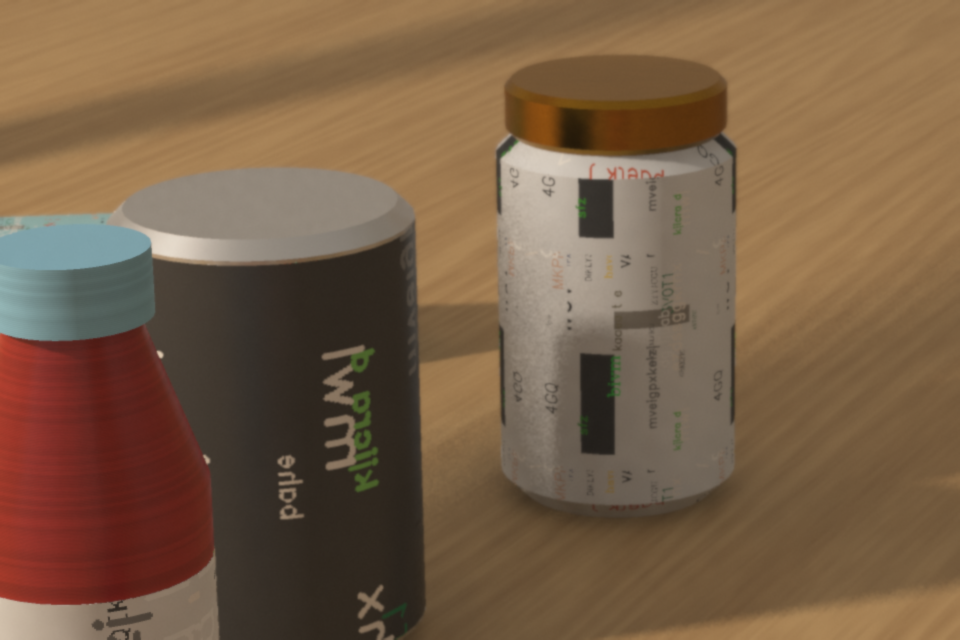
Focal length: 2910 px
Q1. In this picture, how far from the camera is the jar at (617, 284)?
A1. Around 770 mm.

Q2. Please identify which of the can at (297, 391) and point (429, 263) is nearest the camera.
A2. The can at (297, 391).

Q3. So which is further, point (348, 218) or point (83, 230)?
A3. Point (348, 218) is the farther one.

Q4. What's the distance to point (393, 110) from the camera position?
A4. It's 1261 mm away.

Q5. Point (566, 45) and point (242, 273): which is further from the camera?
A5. It's point (566, 45).

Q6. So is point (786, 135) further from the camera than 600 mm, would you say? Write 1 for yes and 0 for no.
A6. 1

